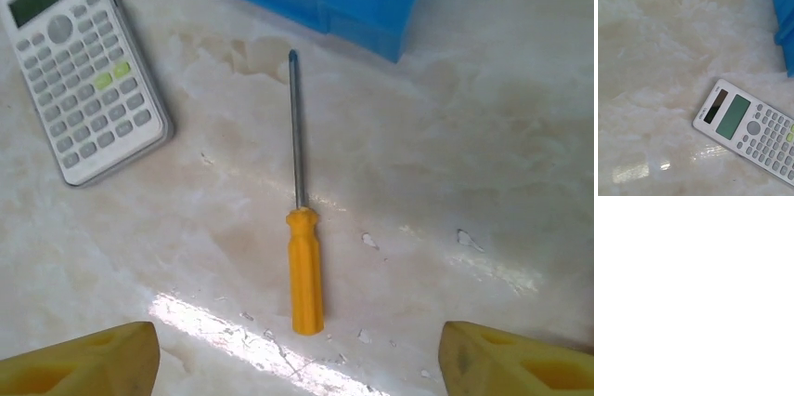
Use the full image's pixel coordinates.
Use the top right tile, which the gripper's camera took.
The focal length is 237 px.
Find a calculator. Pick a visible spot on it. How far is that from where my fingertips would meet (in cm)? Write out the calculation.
Where the fingertips would meet: pixel (698, 186), depth ≈ 9.4 cm
Calculator: pixel (760, 135), depth ≈ 31.0 cm
Ahead = object depth - fingertip depth = 31.0 - 9.4 = 21.6 cm
Right of the fingertips ≈ 8.4 cm
Down from the fingertips ≈ 1.2 cm
Straight-line distance = sqrt(ahead^2 + right^2 + down^2) = sqrt(21.6^2 + 8.4^2 + 1.2^2) = 23.2 cm
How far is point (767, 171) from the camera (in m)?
0.315
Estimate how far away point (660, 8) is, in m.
0.357
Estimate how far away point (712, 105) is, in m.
0.315
